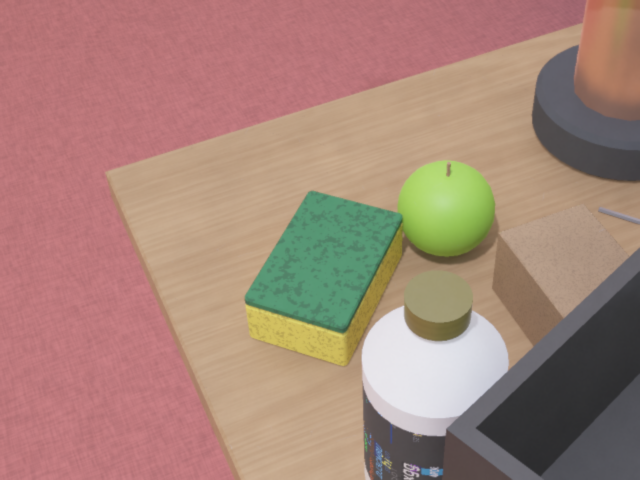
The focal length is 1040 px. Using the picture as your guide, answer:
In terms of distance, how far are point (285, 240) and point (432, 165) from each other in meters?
0.10

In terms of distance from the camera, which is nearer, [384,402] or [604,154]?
[384,402]

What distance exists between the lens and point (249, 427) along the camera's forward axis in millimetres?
580

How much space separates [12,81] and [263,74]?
1.643 ft

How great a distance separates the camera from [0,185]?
185.2cm

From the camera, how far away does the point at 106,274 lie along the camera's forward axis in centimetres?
169.1

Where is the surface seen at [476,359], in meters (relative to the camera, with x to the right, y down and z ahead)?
(0.070, 0.053, 0.462)

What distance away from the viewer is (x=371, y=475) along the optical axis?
20.93 inches

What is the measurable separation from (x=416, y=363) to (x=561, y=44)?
1.431ft

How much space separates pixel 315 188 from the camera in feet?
2.33

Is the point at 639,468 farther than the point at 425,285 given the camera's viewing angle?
Yes

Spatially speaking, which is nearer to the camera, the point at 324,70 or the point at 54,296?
the point at 54,296

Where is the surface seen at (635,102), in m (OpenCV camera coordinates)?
(0.207, -0.090, 0.682)

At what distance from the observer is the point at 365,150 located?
73.7cm

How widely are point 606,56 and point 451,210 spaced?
0.15 meters

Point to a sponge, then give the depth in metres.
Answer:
[325, 277], 0.605 metres

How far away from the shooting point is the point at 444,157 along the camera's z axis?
0.73m

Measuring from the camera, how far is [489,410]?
0.44 meters
